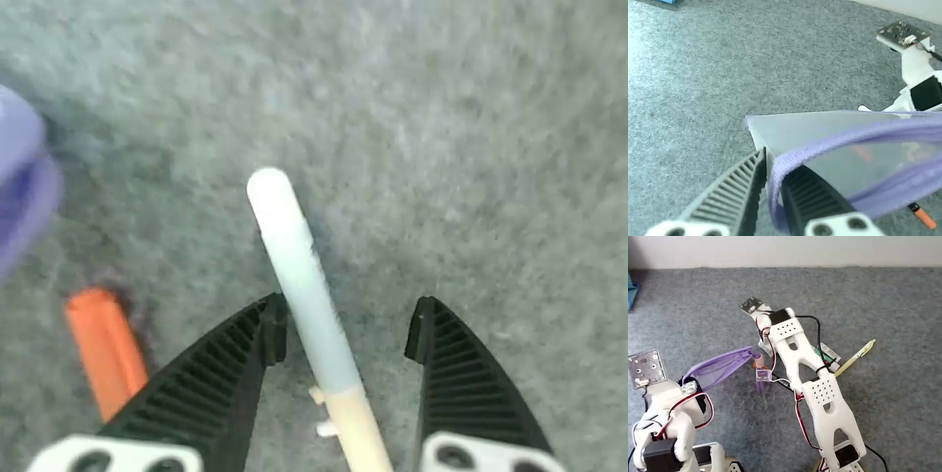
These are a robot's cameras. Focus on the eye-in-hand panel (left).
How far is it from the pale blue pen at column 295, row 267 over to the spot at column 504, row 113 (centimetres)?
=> The real-world distance between the pale blue pen at column 295, row 267 and the spot at column 504, row 113 is approximately 6.7 cm.
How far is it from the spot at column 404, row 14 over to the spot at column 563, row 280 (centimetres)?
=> The real-world distance between the spot at column 404, row 14 and the spot at column 563, row 280 is approximately 8.5 cm.
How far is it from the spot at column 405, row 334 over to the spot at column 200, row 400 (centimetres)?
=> The real-world distance between the spot at column 405, row 334 and the spot at column 200, row 400 is approximately 6.4 cm.
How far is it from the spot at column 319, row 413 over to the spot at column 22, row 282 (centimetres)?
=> The real-world distance between the spot at column 319, row 413 and the spot at column 22, row 282 is approximately 9.1 cm.
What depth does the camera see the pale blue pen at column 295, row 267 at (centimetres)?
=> Along the camera's viewing axis, the pale blue pen at column 295, row 267 is 11.3 cm out.
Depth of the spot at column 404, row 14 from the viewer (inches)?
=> Measured from the camera, the spot at column 404, row 14 is 4.2 in away.
